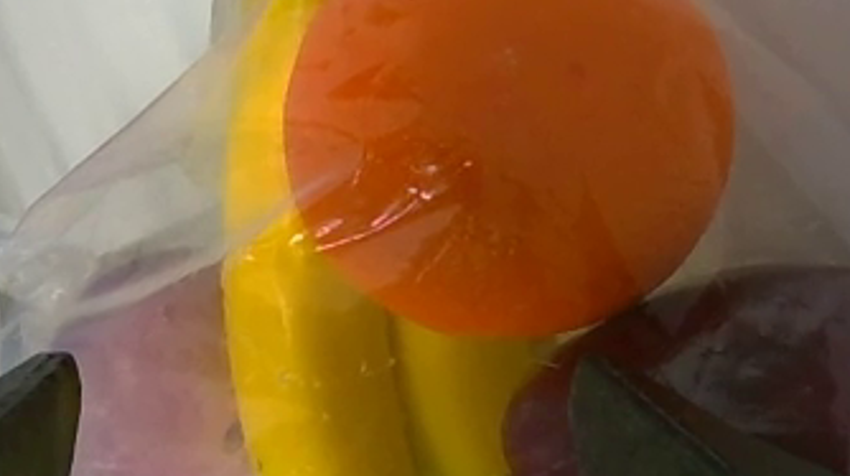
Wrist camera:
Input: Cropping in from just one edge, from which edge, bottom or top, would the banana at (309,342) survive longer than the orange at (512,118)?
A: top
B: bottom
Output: A
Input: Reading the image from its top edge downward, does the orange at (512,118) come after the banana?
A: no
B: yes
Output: A
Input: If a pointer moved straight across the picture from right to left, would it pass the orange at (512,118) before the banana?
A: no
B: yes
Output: B
